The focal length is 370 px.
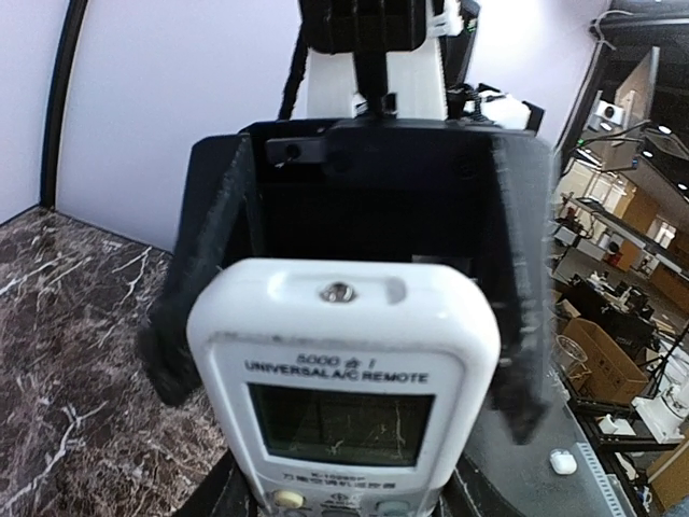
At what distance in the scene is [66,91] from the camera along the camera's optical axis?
58.2 centimetres

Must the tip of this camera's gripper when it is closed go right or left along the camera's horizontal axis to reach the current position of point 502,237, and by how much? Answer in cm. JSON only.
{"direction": "right", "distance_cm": 3.5}

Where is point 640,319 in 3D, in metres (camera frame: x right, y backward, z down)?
(2.873, -2.626, 0.560)

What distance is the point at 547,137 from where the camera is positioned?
0.62 meters

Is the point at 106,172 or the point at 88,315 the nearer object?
the point at 88,315

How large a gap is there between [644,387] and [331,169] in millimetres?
2155

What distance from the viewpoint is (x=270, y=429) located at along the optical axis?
0.202 feet

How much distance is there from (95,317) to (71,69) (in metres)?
0.54

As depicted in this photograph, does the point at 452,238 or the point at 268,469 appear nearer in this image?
the point at 268,469

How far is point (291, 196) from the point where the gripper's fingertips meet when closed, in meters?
0.09

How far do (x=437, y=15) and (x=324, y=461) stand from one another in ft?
0.57

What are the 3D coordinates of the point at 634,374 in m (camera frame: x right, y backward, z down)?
(1.574, -1.432, 0.601)

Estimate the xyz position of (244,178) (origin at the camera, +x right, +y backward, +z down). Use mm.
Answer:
(-27, -105, -24)

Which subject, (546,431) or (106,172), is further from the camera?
(106,172)

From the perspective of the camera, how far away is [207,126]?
24.93 inches

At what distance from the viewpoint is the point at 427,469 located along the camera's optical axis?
63 mm

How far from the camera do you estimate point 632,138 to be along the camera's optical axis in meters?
0.47

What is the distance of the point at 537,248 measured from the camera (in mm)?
69

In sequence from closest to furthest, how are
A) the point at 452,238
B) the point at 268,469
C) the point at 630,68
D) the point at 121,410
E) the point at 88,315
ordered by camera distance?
the point at 268,469 → the point at 452,238 → the point at 121,410 → the point at 88,315 → the point at 630,68

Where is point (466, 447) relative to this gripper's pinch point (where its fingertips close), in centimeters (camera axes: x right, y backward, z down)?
(19.2, -38.4, 22.4)

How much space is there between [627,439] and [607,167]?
1.923 feet

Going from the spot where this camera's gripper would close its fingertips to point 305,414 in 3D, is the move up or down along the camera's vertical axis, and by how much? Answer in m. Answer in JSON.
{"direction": "up", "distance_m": 0.028}

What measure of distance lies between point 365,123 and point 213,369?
90mm

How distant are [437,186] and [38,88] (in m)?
0.81

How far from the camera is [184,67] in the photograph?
0.58m

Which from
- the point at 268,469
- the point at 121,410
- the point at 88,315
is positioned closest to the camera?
the point at 268,469

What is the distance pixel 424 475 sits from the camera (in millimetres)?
64
